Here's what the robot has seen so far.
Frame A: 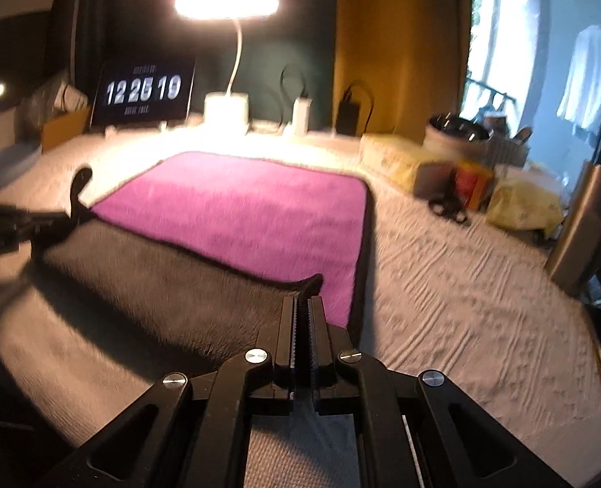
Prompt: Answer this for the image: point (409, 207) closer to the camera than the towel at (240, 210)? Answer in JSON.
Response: {"estimate": false}

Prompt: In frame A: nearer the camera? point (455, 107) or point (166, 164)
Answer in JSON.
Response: {"estimate": "point (166, 164)"}

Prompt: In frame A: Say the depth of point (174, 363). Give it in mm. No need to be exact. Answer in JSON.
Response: {"estimate_mm": 122}

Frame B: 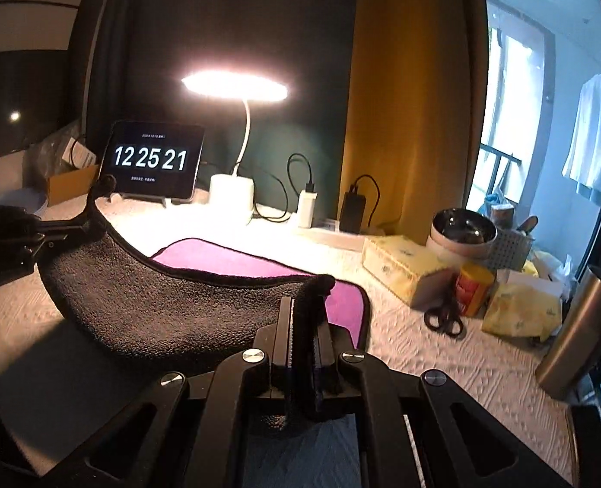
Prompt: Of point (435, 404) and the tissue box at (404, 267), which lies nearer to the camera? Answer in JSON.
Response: {"estimate": "point (435, 404)"}

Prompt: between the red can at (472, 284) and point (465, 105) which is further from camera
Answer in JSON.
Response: {"estimate": "point (465, 105)"}

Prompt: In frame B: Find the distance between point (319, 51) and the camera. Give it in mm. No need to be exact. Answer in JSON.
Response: {"estimate_mm": 405}

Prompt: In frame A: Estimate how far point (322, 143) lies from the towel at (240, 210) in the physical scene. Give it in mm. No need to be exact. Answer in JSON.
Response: {"estimate_mm": 268}

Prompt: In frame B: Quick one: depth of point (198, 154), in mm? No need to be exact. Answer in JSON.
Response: {"estimate_mm": 530}

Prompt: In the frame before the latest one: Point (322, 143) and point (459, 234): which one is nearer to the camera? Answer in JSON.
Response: {"estimate": "point (459, 234)"}

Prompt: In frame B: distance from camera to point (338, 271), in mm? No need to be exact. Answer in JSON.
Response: {"estimate_mm": 404}

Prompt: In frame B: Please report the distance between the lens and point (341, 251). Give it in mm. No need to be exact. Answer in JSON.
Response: {"estimate_mm": 470}

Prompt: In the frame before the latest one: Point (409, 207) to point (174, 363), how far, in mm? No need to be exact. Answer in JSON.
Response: {"estimate_mm": 302}

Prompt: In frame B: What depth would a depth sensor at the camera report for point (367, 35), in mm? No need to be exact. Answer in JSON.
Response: {"estimate_mm": 374}

